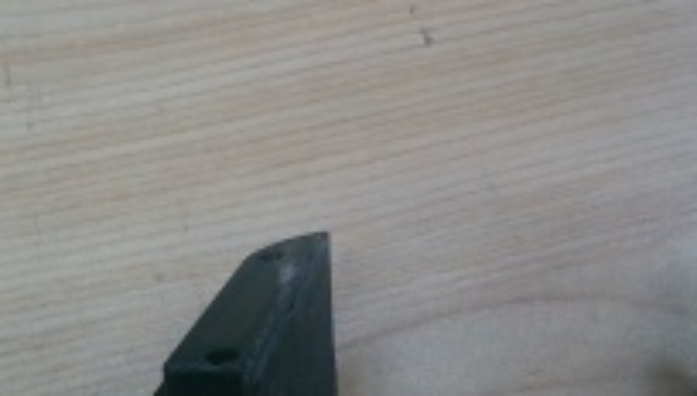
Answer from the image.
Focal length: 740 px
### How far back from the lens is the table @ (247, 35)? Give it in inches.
6in

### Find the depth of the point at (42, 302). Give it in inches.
5in

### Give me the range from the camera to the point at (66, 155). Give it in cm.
14cm

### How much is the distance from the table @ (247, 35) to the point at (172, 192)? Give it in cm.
4cm

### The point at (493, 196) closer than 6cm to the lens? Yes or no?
No

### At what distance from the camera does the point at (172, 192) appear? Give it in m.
0.13m

